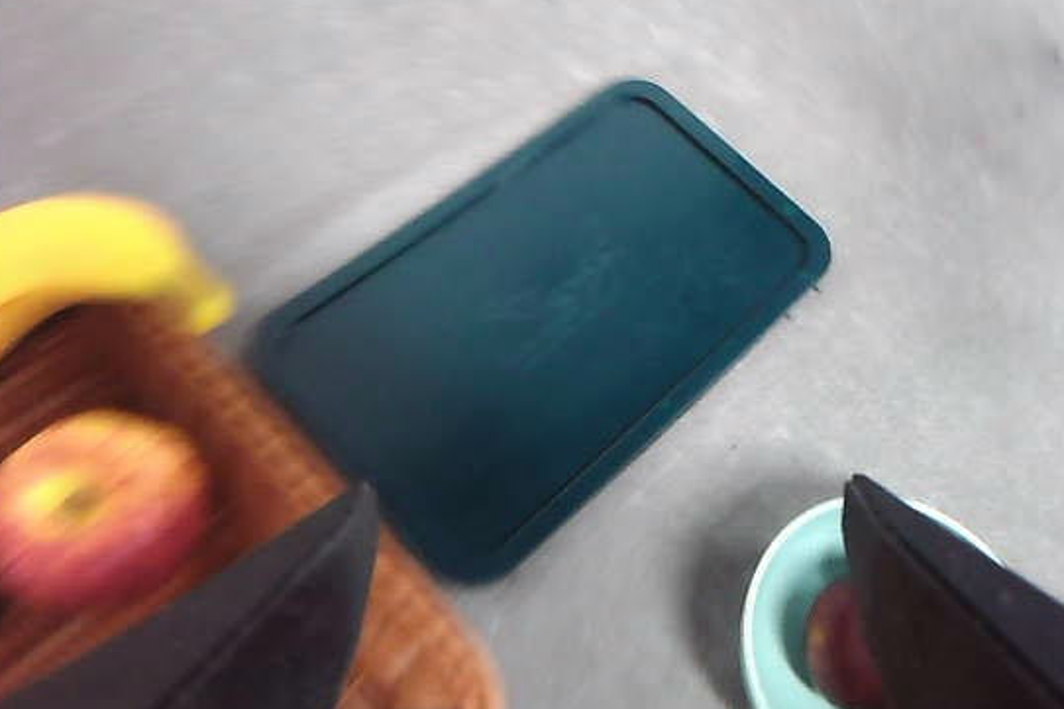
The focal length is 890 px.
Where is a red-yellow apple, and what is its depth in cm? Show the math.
Pixel: (91, 515)
Opposite edges: (75, 416), (108, 604)
Size in the image = sqrt((108 - 75)^2 + (604 - 416)^2) = 191 px
Physical size: about 6.5 cm
Depth = focal length * physical size / size in the image = 890 * 6.5 / 191 = 30.3 cm
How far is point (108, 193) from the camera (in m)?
0.44
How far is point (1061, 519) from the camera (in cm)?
43.4
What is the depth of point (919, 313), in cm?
47.6
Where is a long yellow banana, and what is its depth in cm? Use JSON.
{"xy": [46, 256], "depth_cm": 32.1}
